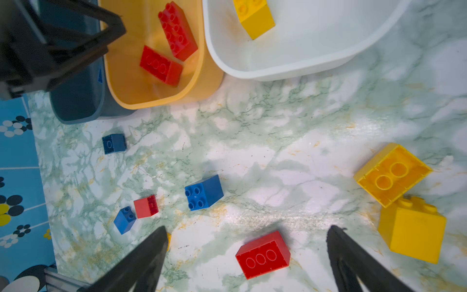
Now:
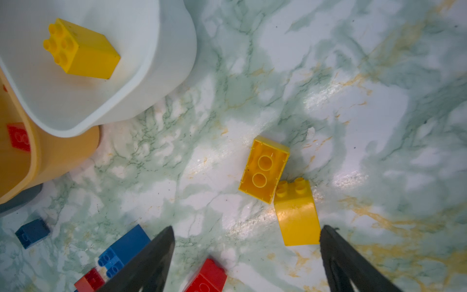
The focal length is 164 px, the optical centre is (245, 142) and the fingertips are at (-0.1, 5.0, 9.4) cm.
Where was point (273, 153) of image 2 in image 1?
[413, 164]
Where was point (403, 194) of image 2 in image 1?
out of view
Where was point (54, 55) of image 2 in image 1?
[241, 3]
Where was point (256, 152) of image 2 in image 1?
[393, 156]
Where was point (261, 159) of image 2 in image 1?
[395, 164]
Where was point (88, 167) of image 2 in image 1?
[191, 108]
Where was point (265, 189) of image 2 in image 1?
[386, 193]
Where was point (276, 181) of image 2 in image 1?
[404, 190]
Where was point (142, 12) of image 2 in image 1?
out of view
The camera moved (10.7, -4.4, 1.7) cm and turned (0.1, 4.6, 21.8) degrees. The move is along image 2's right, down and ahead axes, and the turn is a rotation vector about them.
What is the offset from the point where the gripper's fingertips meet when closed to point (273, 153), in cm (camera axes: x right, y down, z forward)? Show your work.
Match in image 1: (413, 164)
Lens distortion: small
Corrected for the turn = (413, 164) rotated by (-0.1, -4.6, -21.8) degrees = (385, 106)
Shift in x = 385 - 273 = 112 px
Pixels from centre = 385 - 245 = 140 px
Depth = (focal length * move right - pixels from centre * move ahead) / shift = (164 * 10.7 - 140 * 1.7) / 112 = (1754.8 - 238) / 112 = 1516.8 / 112 = 13.5 cm
Right of the camera = (x - centre x) * depth / focal length = (273 - 245) * 13.5 / 164 = 2.3 cm
Down from the camera = (y - centre y) * depth / focal length = (153 - 142) * 13.5 / 164 = 0.9 cm
Offset = (right, down, depth) - fingertips = (2.3, 0.9, 13.5) - (-0.1, 5.0, 9.4) = (2.4, -4.1, 4.1) cm
If I closed now, would that point be between the fingertips? no
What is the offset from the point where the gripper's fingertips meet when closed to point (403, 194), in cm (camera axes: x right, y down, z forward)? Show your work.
Match in image 1: out of view, so can't triangulate
Estimated depth ~ 13.7 cm
Right of the camera ~ 13.1 cm
Down from the camera ~ 4.1 cm
Offset = (right, down, depth) - fingertips = (13.1, 4.1, 13.7) - (-0.1, 5.0, 9.4) = (13.2, -0.9, 4.3) cm
If I closed now, would that point be between the fingertips? no
